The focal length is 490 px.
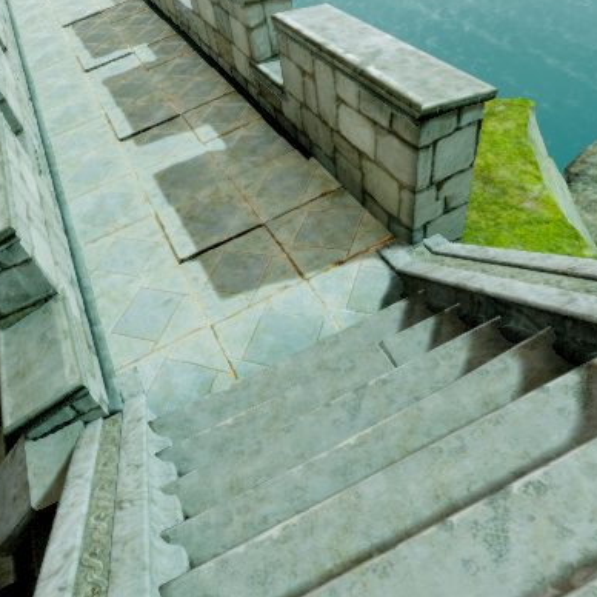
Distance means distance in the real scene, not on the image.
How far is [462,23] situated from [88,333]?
6686 centimetres

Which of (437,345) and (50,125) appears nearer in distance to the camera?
(437,345)

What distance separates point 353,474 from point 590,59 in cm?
5934

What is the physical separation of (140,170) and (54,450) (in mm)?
3501

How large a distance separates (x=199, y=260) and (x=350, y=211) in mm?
1528

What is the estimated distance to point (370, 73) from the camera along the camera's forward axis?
367cm

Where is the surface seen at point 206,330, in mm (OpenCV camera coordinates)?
(-786, 259, 4122)

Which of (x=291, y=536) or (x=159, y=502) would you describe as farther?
(x=159, y=502)

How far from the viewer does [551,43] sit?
172ft

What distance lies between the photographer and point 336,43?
4.06m

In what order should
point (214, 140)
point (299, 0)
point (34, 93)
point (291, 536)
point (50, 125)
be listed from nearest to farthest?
point (291, 536) → point (214, 140) → point (50, 125) → point (34, 93) → point (299, 0)

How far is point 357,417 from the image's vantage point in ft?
9.52

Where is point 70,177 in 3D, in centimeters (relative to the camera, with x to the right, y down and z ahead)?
(-288, -152, 574)

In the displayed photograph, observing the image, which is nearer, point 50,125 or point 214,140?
point 214,140

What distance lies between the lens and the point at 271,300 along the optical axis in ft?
14.0

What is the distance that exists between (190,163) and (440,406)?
4.16 metres

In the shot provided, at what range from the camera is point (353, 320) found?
408 cm

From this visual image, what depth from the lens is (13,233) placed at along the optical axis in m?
3.18

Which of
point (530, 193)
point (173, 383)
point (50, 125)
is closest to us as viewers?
point (173, 383)

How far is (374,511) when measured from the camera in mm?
2172

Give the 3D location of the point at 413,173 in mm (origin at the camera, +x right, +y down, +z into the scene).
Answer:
(837, -953, 3799)

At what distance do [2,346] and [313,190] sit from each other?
3216mm

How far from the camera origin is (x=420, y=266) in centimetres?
408
